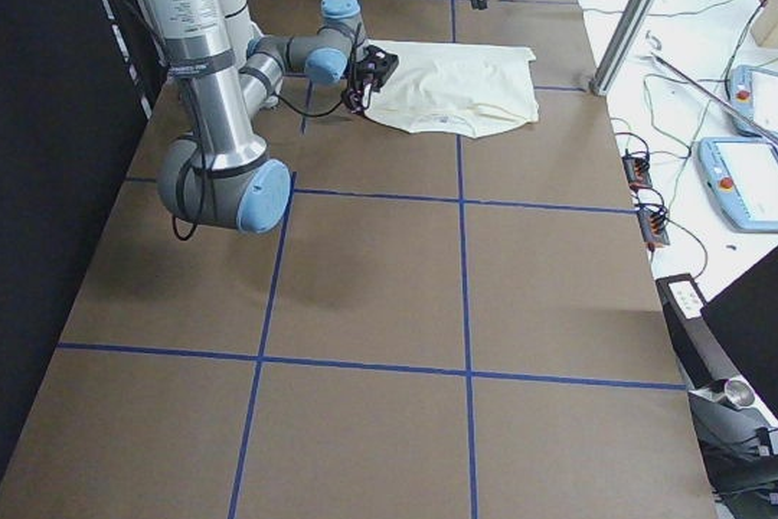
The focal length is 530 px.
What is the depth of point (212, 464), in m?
0.914
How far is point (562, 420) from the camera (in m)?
0.955
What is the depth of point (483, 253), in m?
1.156
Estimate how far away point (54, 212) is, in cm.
107.3
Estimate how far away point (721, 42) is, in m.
1.734
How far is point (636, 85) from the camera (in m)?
1.620
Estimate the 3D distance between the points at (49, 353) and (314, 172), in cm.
66.8
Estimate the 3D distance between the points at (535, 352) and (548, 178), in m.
0.446
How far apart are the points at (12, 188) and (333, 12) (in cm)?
67.6
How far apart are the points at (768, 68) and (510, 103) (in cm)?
92.4
